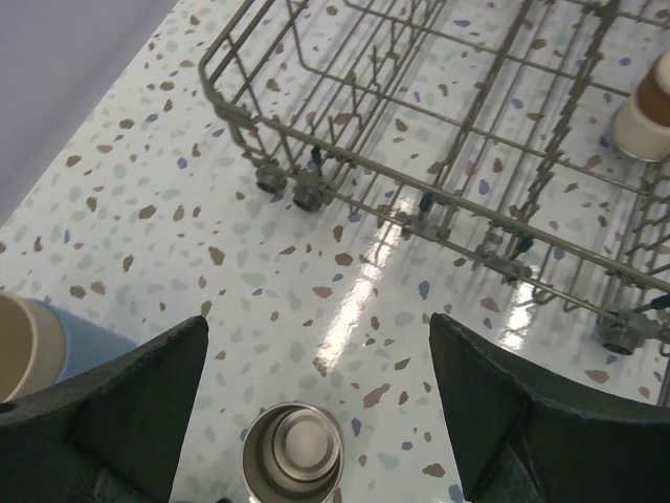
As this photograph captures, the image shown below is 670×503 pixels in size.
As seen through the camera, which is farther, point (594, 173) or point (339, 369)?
point (594, 173)

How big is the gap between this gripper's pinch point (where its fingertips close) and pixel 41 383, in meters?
0.235

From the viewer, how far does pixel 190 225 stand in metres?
0.457

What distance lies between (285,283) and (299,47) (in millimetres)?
311

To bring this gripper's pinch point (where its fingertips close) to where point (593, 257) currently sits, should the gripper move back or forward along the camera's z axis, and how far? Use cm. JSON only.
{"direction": "forward", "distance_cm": 10.8}

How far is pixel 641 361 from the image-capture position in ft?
1.257

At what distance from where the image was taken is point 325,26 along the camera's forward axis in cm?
53.7

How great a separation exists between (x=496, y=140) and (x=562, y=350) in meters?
0.239

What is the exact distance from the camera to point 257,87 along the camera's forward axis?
20.17 inches

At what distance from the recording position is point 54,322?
0.946 ft

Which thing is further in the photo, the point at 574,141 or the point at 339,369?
the point at 574,141

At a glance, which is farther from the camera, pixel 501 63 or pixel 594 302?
pixel 501 63

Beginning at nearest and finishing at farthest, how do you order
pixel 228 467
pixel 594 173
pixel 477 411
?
pixel 477 411, pixel 228 467, pixel 594 173

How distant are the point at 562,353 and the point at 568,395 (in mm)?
363

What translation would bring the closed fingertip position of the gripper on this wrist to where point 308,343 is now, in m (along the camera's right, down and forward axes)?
(-0.025, 0.064, 0.260)

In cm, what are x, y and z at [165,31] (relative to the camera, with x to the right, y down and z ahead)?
(-24.0, -30.4, 55.1)

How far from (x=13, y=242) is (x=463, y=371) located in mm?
543

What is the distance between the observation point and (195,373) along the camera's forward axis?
0.443ft

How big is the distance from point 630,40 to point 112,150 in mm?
654

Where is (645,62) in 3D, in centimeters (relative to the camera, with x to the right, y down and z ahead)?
(36.8, -23.3, 48.9)

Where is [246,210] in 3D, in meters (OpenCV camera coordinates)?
(-0.107, -0.050, 0.459)

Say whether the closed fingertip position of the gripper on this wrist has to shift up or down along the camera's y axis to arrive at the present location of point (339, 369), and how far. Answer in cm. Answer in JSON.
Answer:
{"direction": "down", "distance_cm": 8.7}

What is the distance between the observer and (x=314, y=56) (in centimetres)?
52.2

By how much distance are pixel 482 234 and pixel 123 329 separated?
391 millimetres

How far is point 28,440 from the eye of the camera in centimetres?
6.2

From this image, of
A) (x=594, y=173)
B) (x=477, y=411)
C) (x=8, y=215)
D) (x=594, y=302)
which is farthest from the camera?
(x=8, y=215)

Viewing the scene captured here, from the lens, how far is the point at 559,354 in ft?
1.279
